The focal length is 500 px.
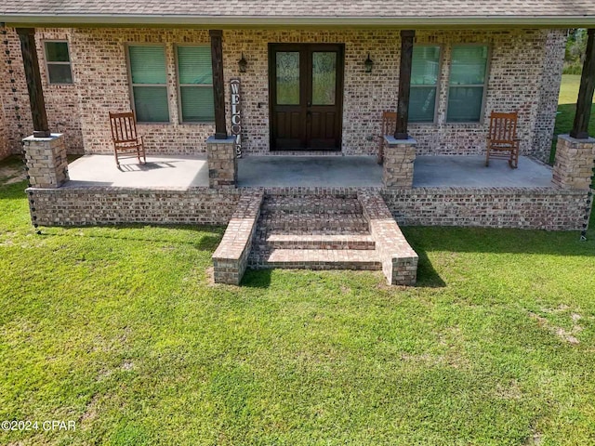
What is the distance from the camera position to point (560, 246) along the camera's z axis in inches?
293

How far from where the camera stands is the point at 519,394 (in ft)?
14.3

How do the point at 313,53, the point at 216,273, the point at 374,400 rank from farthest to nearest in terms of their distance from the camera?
the point at 313,53, the point at 216,273, the point at 374,400

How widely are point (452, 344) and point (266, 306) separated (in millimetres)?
2043

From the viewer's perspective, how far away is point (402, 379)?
4504mm

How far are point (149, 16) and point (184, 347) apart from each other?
479 centimetres

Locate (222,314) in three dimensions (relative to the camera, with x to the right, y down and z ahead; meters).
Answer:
(-0.83, 1.01, 5.48)

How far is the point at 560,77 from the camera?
1120 cm

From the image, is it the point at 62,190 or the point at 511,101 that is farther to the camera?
the point at 511,101

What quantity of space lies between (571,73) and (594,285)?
28.4m

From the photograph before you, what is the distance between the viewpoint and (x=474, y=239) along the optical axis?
7.64 m

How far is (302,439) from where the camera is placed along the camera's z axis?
3.86 metres

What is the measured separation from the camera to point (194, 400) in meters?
4.23

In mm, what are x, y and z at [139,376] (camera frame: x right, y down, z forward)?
(-1435, 1401, 4523)

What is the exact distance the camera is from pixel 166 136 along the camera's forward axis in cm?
1030

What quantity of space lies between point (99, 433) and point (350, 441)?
1972 mm

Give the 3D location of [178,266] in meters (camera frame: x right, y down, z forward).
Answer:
(-1.58, 0.57, 6.58)

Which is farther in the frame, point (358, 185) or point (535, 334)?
point (358, 185)

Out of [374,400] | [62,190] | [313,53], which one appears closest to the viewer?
[374,400]

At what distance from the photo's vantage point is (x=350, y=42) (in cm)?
954

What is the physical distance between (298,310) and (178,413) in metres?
1.88

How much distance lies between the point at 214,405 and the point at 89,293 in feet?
8.46

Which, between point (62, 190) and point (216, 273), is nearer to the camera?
point (216, 273)
